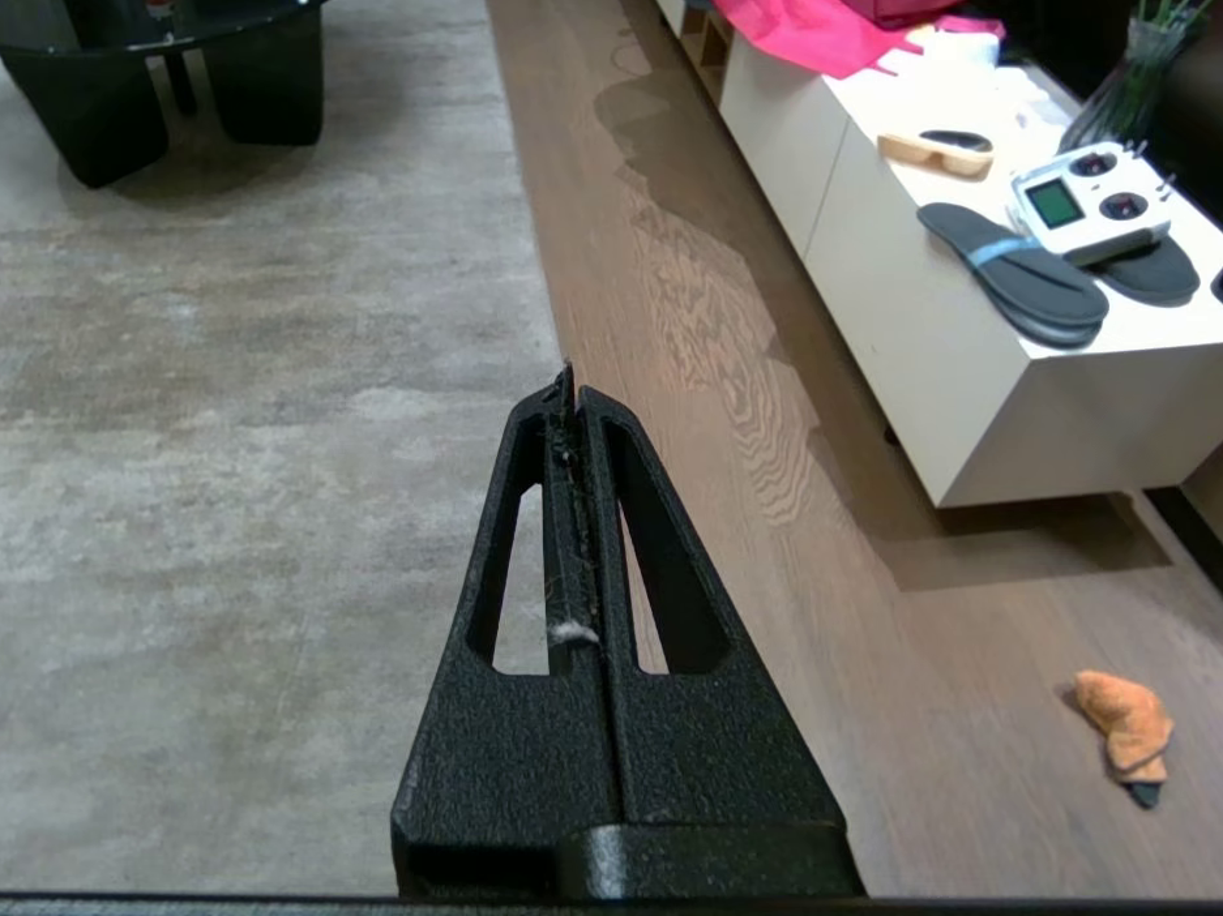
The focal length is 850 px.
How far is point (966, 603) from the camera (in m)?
1.236
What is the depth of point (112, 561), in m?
1.272
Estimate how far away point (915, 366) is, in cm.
123.1
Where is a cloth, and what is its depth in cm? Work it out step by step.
Position in the image: (1123, 732)
Opposite edges: (1104, 745), (1167, 713)
Size in pixels = sqrt((1167 - 1104)^2 + (745 - 713)^2) = 71 px
Physical size: about 8.7 cm
Depth = focal length * physical size / size in pixels = 850 * 8.7 / 71 = 104.2 cm
